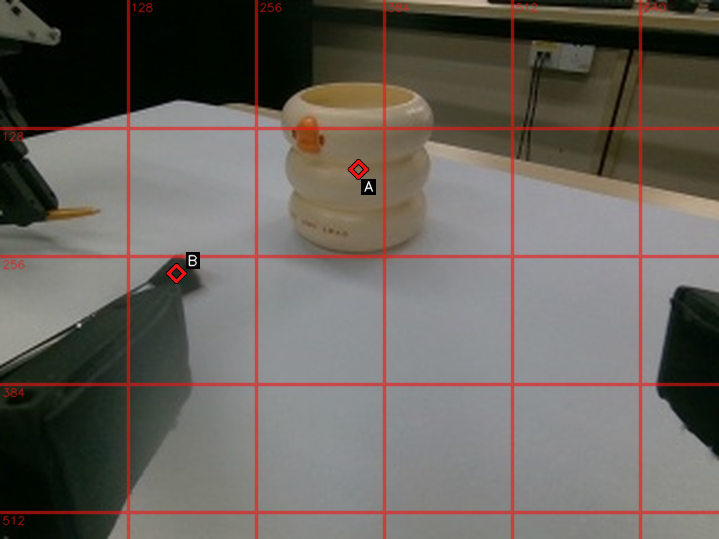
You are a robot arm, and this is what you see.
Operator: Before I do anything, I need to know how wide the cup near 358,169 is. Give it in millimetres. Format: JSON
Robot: {"answer_mm": 96}
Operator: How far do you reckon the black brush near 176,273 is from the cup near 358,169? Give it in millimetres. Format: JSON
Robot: {"answer_mm": 129}
